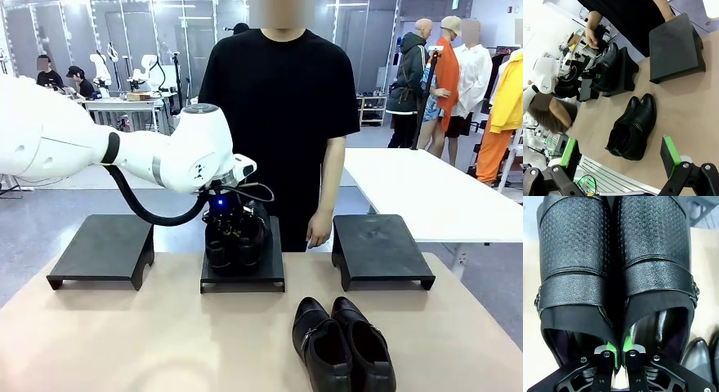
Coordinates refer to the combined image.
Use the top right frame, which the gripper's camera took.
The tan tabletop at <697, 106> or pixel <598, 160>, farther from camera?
Depth comparison of the tan tabletop at <697, 106> and pixel <598, 160>: the farther is pixel <598, 160>.

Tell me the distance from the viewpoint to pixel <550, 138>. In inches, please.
The depth of pixel <550, 138> is 96.1in.

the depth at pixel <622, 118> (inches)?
Pixel <622, 118> has a depth from the camera of 23.3in.

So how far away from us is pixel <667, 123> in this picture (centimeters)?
Pixel <667, 123> is at a depth of 51.1cm.

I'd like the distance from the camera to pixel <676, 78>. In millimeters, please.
Measured from the camera, pixel <676, 78> is 560mm away.

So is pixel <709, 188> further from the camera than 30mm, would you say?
yep

